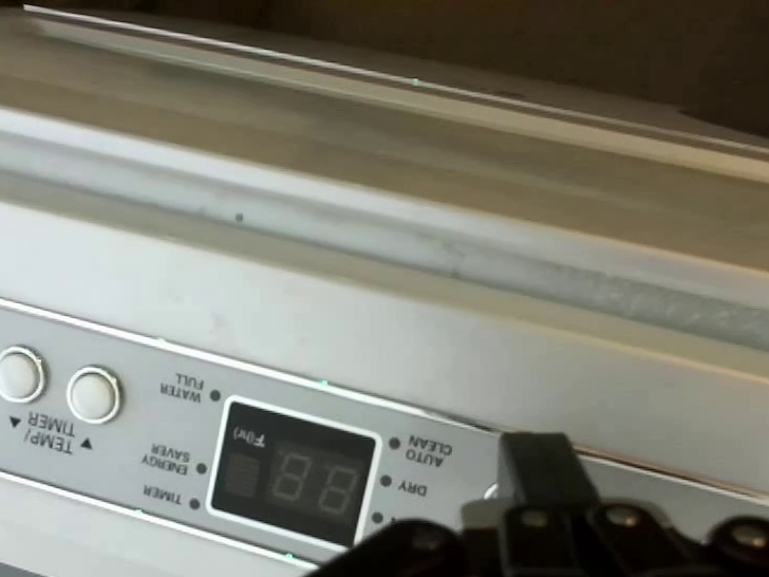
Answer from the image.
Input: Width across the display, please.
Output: 41 millimeters
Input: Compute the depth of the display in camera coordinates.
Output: 201 millimeters
